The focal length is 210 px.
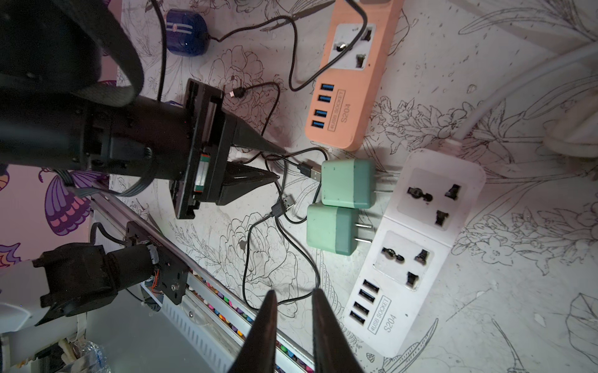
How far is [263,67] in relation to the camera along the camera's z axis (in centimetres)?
26.1

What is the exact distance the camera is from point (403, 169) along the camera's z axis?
0.161 metres

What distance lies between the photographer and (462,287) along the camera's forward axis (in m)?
0.171

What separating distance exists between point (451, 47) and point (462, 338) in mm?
220

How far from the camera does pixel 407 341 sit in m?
0.193

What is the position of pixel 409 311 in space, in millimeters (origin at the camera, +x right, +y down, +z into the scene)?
(91, 94, 164)

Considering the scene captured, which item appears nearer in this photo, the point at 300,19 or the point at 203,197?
the point at 203,197

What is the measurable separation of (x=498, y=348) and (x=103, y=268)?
1.549ft

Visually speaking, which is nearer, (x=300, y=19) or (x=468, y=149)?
(x=468, y=149)

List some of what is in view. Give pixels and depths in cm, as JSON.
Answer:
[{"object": "orange power strip", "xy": [349, 96], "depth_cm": 18.0}, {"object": "white power strip", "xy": [414, 239], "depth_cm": 16.0}, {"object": "USB plug", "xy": [309, 171], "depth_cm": 22.6}, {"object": "blue shaver", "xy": [186, 31], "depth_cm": 28.8}]

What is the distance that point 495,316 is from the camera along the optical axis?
16.1 cm

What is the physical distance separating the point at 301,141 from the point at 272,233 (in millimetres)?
113

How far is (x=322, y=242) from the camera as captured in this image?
0.663 ft

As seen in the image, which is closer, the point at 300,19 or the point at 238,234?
the point at 300,19

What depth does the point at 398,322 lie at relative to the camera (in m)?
0.168

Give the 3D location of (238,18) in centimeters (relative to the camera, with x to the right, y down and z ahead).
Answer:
(-7.3, -20.4, 27.8)

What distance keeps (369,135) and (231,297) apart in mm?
280

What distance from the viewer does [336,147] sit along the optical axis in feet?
0.614
